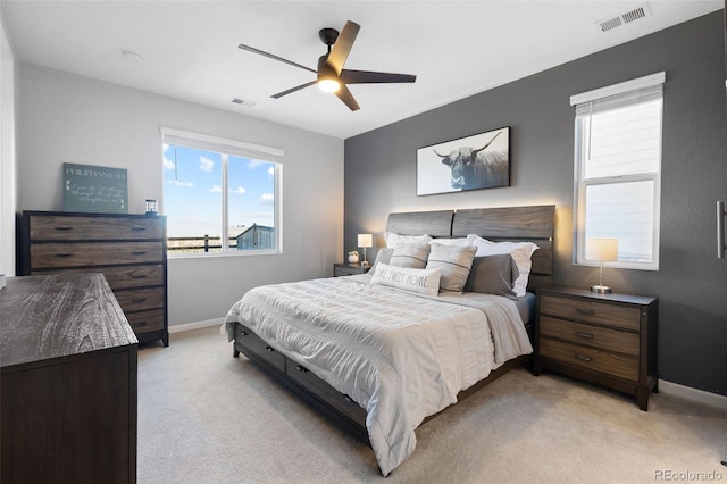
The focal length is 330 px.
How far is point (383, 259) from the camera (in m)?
4.01
